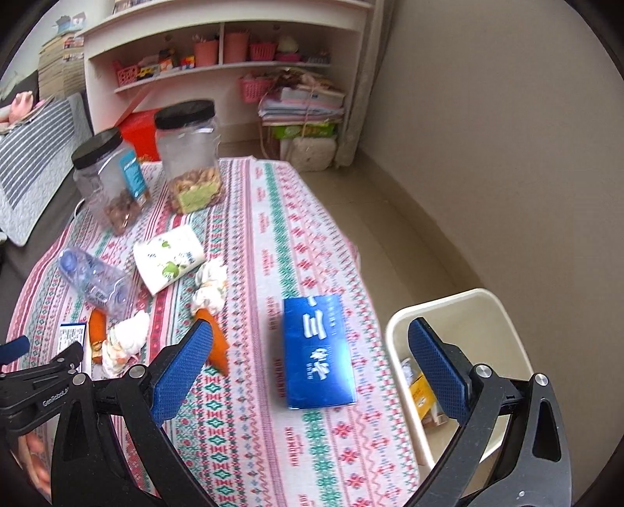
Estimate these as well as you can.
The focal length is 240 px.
farther item, the trash bin @ (503, 311) vs the blue box @ (318, 350):
the trash bin
closer: the spot at (226, 431) or the spot at (128, 236):
the spot at (226, 431)
measured depth of the spot at (370, 166):
37.7 inches
viewer distance to the spot at (211, 278):
9.4 inches
